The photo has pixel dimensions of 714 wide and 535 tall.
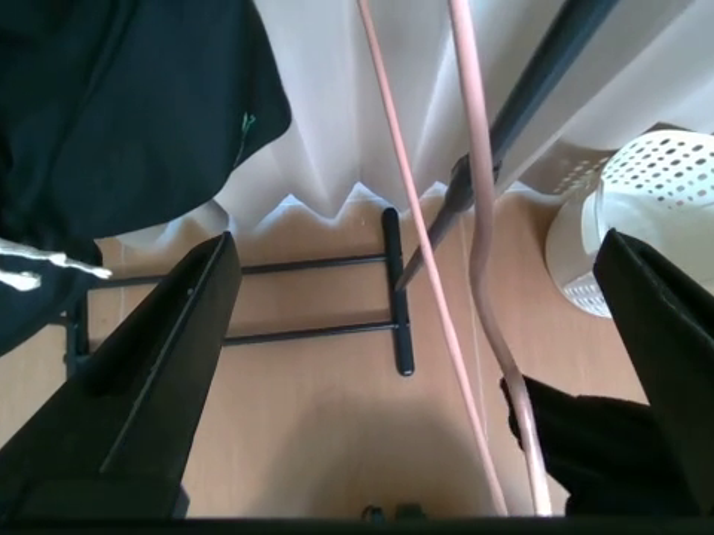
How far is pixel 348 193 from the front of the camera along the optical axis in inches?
46.30

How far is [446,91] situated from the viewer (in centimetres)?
65.2

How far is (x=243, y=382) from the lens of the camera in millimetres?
1166

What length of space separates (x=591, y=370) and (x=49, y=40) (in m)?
1.215

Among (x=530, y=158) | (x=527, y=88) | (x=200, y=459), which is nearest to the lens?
(x=527, y=88)

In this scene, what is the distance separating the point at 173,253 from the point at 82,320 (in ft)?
0.837

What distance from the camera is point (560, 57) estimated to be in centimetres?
23.7

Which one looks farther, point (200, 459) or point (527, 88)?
point (200, 459)

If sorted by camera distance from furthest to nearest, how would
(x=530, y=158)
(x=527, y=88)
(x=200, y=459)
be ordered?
(x=200, y=459)
(x=530, y=158)
(x=527, y=88)

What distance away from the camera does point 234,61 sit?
0.439m

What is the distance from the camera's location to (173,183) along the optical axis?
19.38 inches

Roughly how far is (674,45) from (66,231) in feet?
2.451

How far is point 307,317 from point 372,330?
0.530 feet

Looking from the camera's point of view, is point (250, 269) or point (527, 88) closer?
point (527, 88)

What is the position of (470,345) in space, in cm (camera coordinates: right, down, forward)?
(27.8, 19.0, 118.1)

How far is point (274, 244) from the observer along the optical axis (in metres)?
1.229

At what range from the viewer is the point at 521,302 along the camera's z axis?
120.2cm

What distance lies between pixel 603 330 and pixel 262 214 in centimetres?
88.8

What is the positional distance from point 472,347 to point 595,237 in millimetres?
401

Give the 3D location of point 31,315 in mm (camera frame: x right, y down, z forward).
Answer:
(-323, 48, 503)

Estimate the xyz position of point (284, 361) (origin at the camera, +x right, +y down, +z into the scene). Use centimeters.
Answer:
(-17.1, 22.4, 117.5)

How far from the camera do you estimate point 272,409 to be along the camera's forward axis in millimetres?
1155
